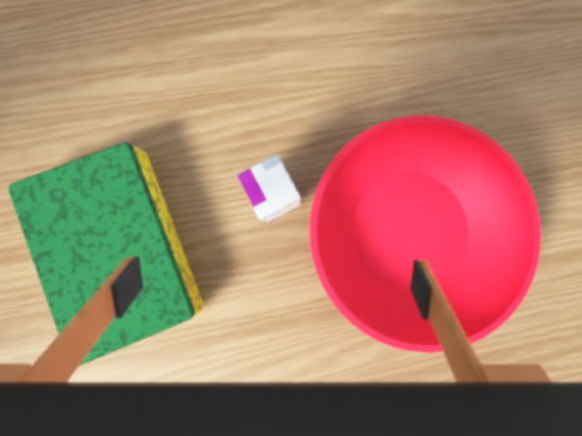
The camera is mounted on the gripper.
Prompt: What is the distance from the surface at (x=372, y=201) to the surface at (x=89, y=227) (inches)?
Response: 5.9 in

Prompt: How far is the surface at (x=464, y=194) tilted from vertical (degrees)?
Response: 56 deg

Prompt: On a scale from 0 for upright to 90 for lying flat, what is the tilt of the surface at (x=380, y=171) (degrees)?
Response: 55 deg

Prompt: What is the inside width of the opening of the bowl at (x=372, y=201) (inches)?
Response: 4.4 in

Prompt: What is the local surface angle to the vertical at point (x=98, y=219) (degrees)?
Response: 90 deg

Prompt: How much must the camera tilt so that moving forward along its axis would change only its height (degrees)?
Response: 2 deg

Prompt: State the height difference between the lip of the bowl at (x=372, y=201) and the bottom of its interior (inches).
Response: 1.2 in

